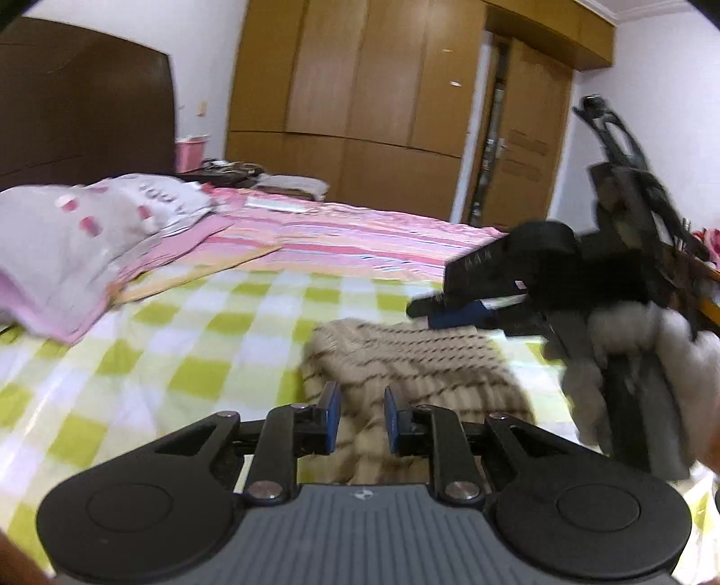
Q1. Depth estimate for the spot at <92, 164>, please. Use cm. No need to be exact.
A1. 67

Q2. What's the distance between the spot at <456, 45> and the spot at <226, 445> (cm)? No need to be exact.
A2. 262

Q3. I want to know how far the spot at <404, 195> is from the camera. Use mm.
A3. 2276

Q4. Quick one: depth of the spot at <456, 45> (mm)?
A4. 1731

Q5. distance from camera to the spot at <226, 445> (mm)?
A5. 79

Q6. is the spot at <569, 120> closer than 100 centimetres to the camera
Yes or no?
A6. no

